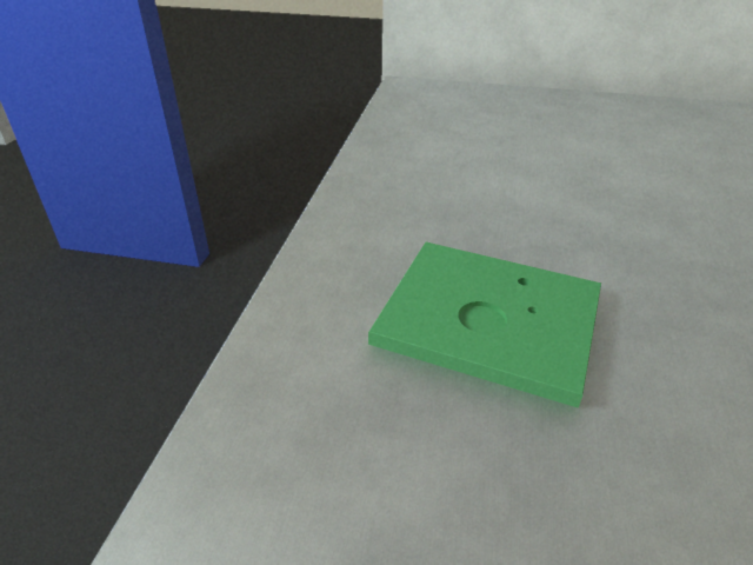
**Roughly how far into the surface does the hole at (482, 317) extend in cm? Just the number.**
0.4

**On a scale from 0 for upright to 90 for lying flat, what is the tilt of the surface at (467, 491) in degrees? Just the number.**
90

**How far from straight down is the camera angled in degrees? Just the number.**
52

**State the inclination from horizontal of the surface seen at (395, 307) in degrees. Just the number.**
0

